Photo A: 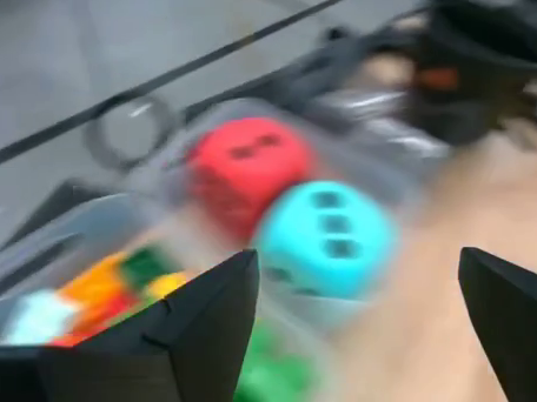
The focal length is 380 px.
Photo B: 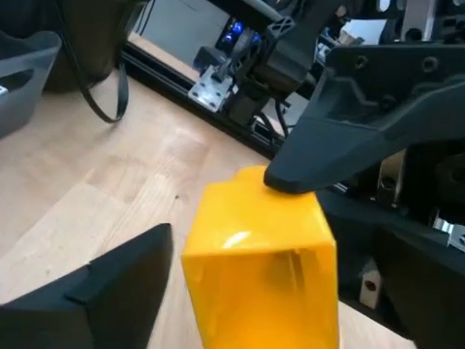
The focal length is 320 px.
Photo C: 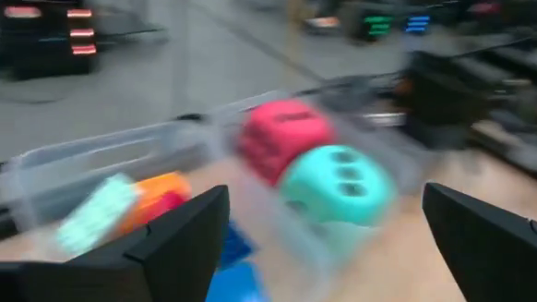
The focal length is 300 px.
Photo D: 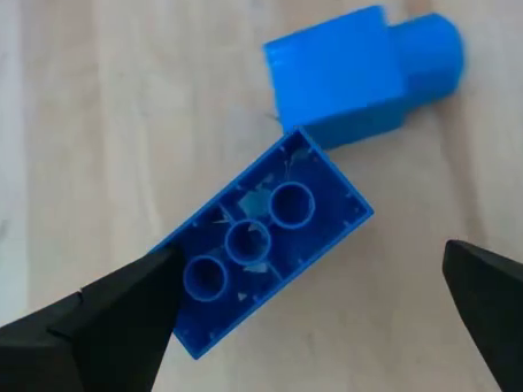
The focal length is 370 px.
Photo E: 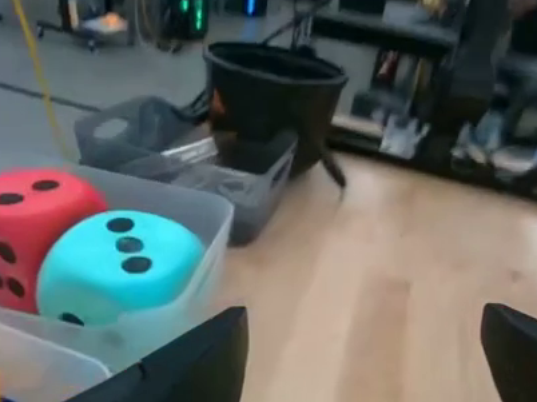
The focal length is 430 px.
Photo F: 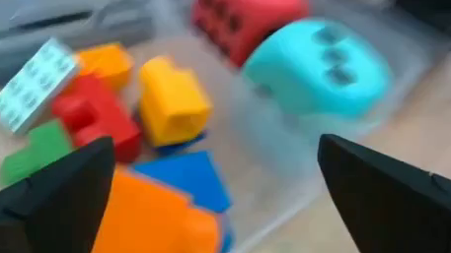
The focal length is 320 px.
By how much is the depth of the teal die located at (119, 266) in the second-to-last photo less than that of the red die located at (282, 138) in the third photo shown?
4.9 cm

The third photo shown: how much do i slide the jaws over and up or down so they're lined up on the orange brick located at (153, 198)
13.9 cm left, 8.3 cm down

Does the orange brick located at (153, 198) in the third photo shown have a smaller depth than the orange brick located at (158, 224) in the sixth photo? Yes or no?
no

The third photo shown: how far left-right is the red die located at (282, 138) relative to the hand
2.7 cm left

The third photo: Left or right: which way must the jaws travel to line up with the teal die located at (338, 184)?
right

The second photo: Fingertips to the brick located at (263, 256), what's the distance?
~4.3 cm

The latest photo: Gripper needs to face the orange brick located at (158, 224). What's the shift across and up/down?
2.3 cm left, 5.4 cm down

